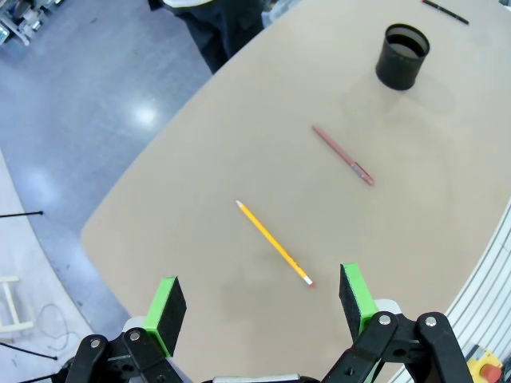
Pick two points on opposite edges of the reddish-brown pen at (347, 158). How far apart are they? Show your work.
Actual span ≈ 14.2 cm
Edges: (313, 125), (373, 184)
Span in the image = √((373 - 313)² + (184 - 125)²) = 84 px
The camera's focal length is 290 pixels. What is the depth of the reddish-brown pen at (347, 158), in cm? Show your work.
Distance from the camera = focal length · actual span / span in the image = 290 · 14.2 / 84 = 49.0 cm
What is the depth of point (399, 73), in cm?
42.6
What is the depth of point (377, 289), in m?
0.409
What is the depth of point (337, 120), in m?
0.478
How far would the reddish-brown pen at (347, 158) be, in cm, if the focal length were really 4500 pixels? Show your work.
Distance from the camera = focal length · actual span / span in the image = 4500 · 14.2 / 84 = 760.7 cm
